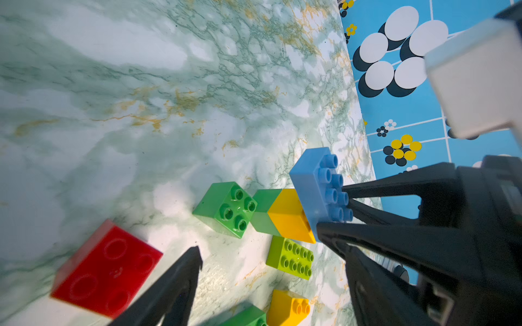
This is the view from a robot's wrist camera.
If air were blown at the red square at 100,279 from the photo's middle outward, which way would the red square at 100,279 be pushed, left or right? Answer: left
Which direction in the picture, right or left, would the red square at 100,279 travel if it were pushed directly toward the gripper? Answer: right
